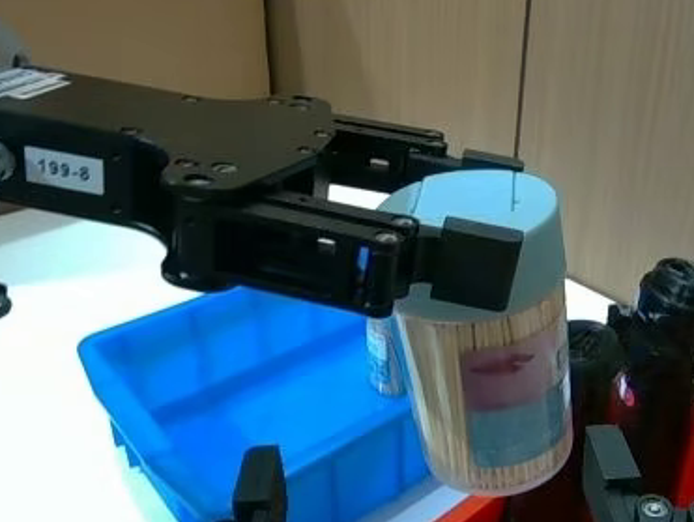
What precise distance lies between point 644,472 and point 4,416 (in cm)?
40.7

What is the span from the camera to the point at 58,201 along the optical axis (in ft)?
0.623

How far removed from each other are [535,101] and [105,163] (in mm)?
507

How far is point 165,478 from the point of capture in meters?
0.368

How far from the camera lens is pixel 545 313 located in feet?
0.590

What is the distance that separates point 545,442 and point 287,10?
30.39 inches

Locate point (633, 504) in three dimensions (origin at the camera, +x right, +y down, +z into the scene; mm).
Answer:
(56, 47, 141)

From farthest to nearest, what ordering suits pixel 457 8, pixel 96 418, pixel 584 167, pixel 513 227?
1. pixel 457 8
2. pixel 584 167
3. pixel 96 418
4. pixel 513 227

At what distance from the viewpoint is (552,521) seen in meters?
0.313

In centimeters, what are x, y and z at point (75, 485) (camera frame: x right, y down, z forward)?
(-16.1, 13.4, 46.2)

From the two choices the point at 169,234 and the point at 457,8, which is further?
the point at 457,8

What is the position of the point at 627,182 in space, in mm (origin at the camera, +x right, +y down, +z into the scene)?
(227, -63, 575)

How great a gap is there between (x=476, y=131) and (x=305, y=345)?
274mm

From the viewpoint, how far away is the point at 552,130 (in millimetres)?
619

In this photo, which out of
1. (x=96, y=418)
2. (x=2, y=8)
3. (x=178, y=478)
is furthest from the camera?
(x=2, y=8)

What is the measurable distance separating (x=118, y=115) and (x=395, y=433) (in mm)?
271

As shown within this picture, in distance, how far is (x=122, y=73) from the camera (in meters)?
0.825

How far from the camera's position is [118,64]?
2.684 feet

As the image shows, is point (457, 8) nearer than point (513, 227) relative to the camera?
No

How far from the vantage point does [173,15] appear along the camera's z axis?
832 mm

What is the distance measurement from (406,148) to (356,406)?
31.9 centimetres

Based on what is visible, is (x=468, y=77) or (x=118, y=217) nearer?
(x=118, y=217)

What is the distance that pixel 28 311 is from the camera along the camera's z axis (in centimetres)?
62.6
